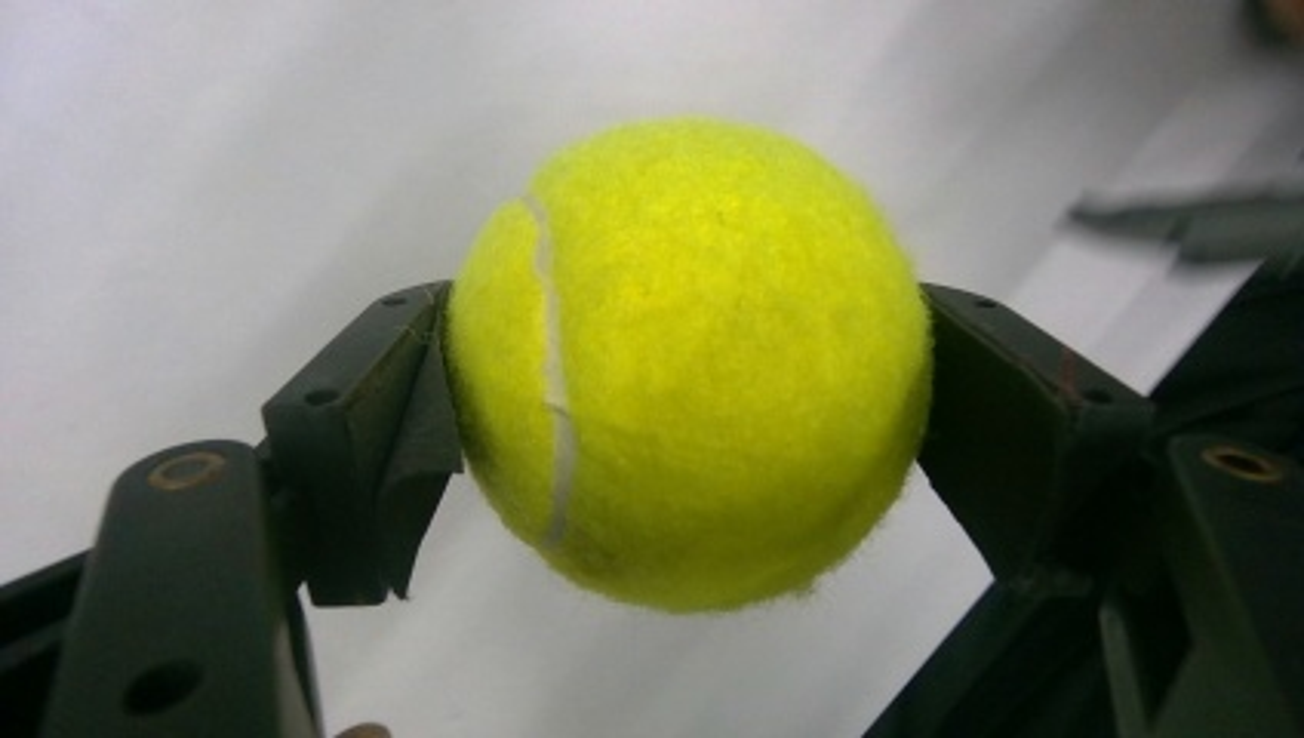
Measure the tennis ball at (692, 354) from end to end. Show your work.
True size ≈ 6.6 cm
Opposite edges: (648, 120), (740, 607)
Size in the image = sqrt((740 - 648)^2 + (607 - 120)^2) = 496 px
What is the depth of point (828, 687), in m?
0.212
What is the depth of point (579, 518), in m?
0.082
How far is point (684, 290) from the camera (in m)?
0.077
